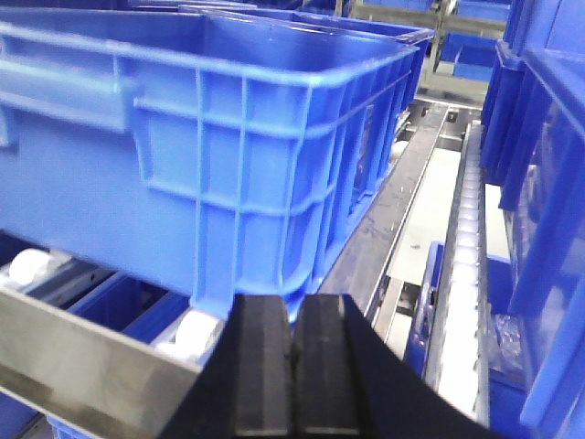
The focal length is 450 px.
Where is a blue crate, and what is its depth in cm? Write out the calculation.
Position in the image: (498, 121)
Edge pixels: (488, 181), (515, 55)
Span in the image = √((515 − 488)² + (181 − 55)²) = 129 px
Real span ≈ 17.0 cm
Depth = focal length × real span / span in the image = 450 × 17.0 / 129 = 59.3 cm
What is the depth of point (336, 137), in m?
0.29
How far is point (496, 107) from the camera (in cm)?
62.0
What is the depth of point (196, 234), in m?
0.28
